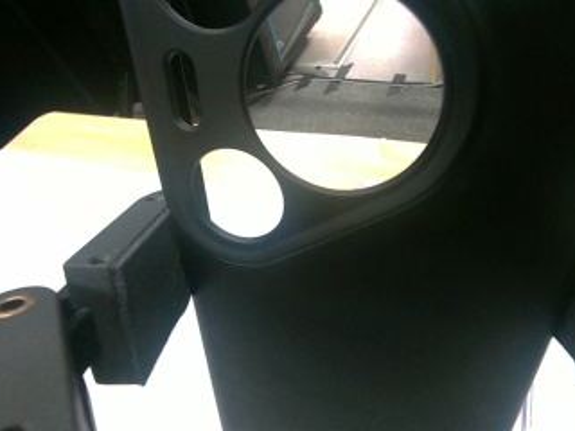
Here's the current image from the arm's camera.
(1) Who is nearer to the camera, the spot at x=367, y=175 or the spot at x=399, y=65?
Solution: The spot at x=367, y=175 is the nearer one.
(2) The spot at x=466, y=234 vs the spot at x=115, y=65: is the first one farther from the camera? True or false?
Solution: False.
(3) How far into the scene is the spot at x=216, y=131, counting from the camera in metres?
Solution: The camera is 0.071 metres from the spot at x=216, y=131.
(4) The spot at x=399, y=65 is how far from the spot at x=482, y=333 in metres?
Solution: ~1.667 metres
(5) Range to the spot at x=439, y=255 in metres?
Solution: 0.072 metres.
